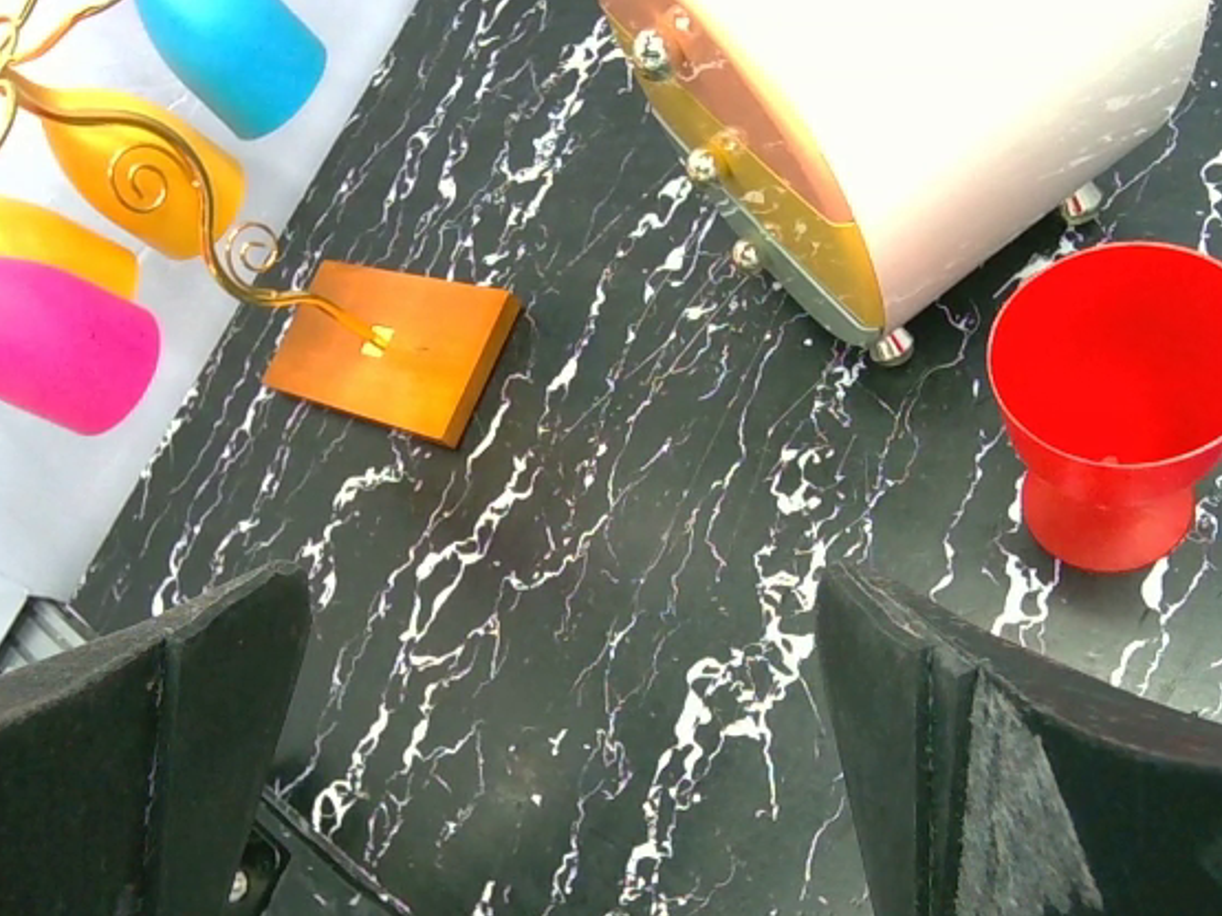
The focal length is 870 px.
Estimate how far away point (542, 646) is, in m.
0.533
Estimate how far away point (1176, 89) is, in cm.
36.8
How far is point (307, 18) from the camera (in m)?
0.796
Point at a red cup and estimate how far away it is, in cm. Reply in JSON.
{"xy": [1132, 395], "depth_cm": 35.3}
